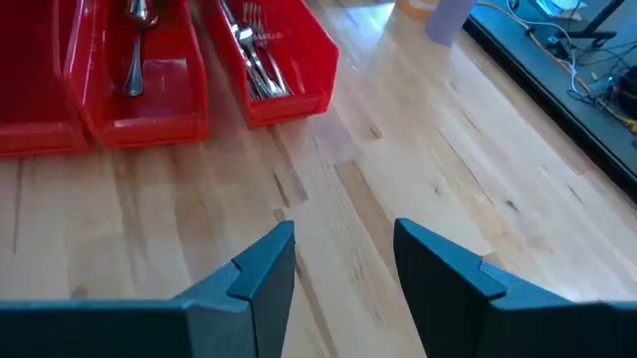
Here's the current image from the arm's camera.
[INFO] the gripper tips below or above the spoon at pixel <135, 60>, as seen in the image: Below.
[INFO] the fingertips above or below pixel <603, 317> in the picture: Above.
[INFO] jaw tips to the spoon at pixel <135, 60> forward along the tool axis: 30.8 cm.
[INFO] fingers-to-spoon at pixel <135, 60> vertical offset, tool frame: Up: 5.7 cm.
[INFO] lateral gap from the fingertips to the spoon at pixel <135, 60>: Left: 22.6 cm.
